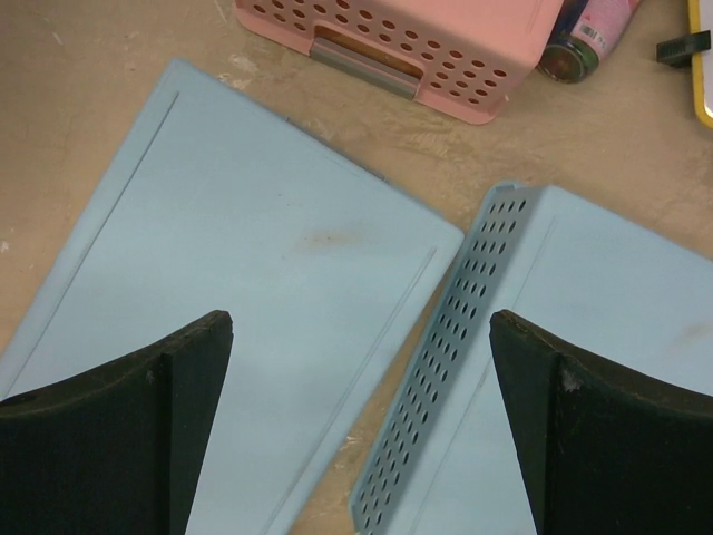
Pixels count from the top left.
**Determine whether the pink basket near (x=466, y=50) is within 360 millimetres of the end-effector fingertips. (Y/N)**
Y

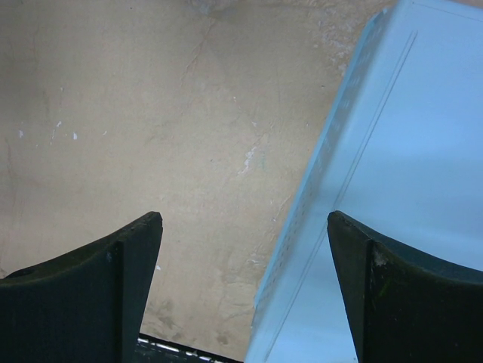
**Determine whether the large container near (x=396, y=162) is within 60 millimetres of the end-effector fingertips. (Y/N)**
N

